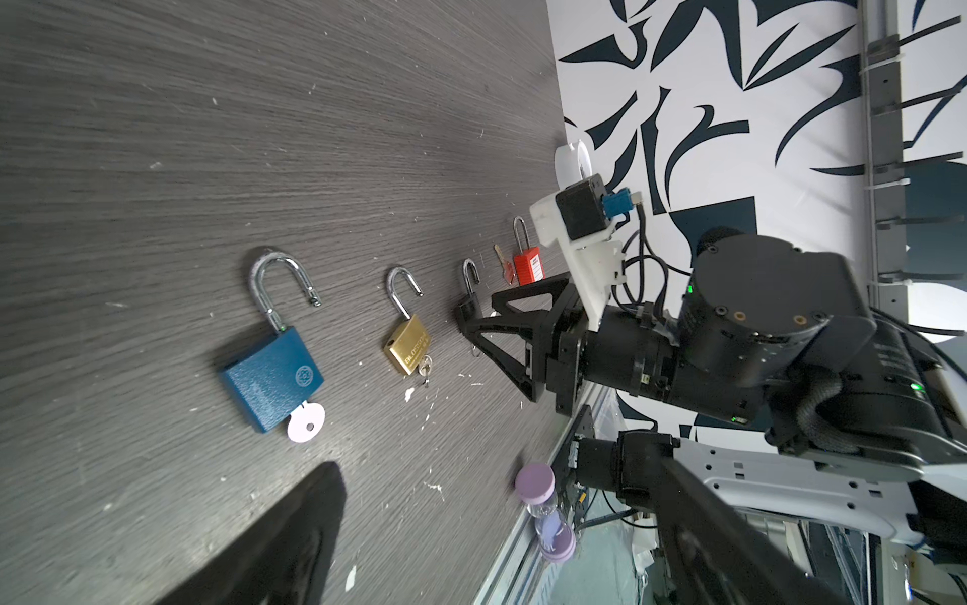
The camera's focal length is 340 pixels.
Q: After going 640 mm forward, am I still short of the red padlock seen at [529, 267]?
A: no
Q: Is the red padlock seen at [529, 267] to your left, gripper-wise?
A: no
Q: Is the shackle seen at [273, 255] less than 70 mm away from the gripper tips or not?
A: no
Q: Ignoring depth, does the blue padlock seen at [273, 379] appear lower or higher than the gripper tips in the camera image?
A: higher
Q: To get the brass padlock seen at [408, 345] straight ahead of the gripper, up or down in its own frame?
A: down
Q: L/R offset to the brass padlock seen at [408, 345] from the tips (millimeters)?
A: 61 mm to the left
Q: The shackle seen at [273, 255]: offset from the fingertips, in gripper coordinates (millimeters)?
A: 115 mm to the left, then 23 mm up, then 106 mm forward
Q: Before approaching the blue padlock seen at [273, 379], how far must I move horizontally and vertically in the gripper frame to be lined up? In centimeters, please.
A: 10.7 cm to the left, then 2.3 cm down
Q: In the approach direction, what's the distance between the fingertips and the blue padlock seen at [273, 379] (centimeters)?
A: 6.9 cm
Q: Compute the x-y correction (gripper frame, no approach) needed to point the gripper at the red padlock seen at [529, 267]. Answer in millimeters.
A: 46 mm to the right, then 75 mm down
